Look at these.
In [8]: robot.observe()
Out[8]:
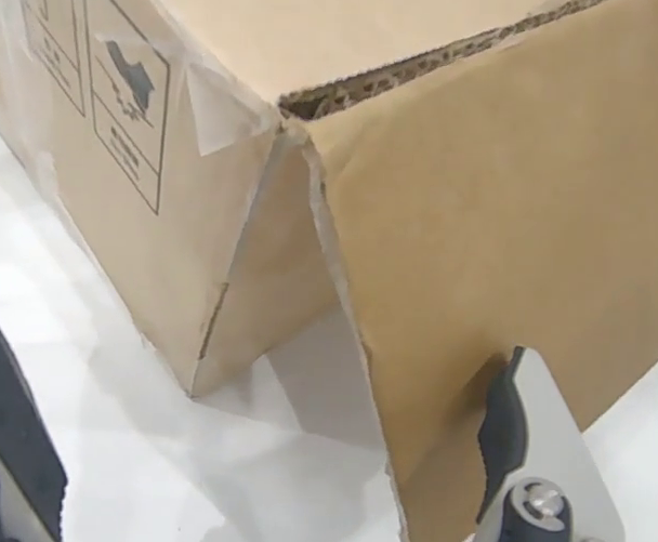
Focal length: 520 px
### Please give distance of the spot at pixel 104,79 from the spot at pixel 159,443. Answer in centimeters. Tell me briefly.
Somewhere around 14.6 cm.

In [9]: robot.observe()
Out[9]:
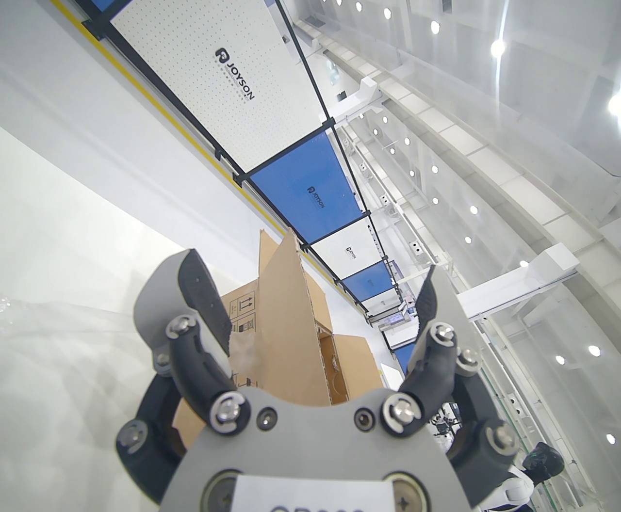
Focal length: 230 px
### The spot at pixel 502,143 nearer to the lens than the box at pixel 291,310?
Nope

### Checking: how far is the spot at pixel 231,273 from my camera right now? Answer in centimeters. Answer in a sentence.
I'd estimate 161.7 cm.

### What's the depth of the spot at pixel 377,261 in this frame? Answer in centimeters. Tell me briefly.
Close to 432.9 cm.

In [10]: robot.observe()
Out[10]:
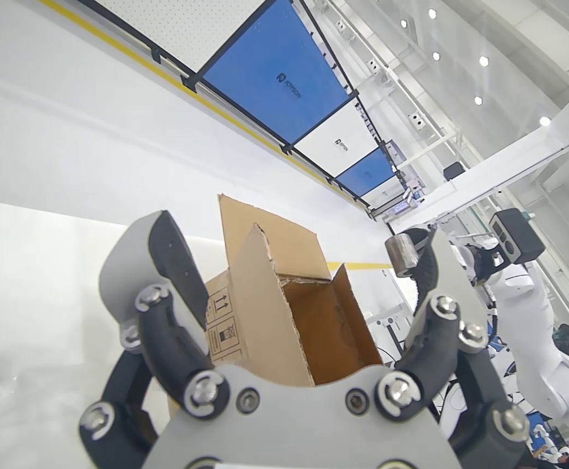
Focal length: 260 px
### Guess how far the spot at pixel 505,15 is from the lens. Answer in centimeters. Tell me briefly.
486.5 cm, roughly.

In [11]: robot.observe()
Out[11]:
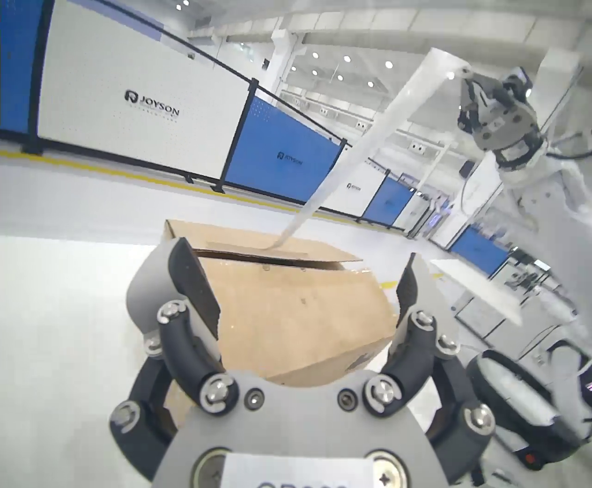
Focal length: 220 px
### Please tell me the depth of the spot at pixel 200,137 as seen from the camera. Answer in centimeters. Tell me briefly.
204.1 cm from the camera.

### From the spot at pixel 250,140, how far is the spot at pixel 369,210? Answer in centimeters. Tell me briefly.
Looks like 266.9 cm.

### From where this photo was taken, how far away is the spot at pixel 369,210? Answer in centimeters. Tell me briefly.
Maybe 420.4 cm.

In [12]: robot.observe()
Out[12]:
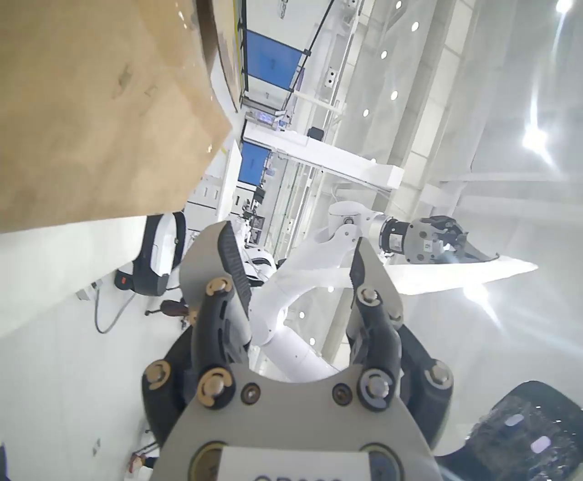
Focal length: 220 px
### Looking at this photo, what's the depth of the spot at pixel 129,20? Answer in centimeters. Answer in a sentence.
It's about 6.6 cm away.

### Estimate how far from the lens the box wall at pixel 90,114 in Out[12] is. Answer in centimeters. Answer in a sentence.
It's roughly 7.3 cm from the lens.

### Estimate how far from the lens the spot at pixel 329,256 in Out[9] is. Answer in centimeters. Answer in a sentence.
The depth is 388.3 cm.

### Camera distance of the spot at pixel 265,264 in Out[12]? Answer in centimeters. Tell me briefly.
About 185.5 cm.

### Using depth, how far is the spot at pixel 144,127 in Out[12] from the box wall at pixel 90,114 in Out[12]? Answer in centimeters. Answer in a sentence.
It's about 3.8 cm.

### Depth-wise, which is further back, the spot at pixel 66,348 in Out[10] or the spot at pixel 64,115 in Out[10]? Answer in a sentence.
The spot at pixel 64,115 in Out[10] is deeper.

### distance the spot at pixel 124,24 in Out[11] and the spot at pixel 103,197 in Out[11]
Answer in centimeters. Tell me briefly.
Looks like 119.9 cm.

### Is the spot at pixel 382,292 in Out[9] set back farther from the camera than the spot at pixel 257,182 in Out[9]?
Yep

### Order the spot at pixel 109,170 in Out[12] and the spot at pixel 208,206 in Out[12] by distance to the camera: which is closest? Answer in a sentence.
The spot at pixel 109,170 in Out[12] is nearer the lens.

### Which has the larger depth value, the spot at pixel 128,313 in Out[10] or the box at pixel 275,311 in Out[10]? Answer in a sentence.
I think the box at pixel 275,311 in Out[10].

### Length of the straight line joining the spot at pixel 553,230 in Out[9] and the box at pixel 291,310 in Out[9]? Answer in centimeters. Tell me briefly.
Around 791.4 cm, point to point.

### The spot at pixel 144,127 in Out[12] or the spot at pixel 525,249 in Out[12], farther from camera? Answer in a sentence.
It would be the spot at pixel 525,249 in Out[12].

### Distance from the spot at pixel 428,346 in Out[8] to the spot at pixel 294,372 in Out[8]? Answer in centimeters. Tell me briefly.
Approximately 13.2 cm.

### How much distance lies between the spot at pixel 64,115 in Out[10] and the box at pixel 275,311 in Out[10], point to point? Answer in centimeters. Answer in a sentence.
It's about 141.9 cm.

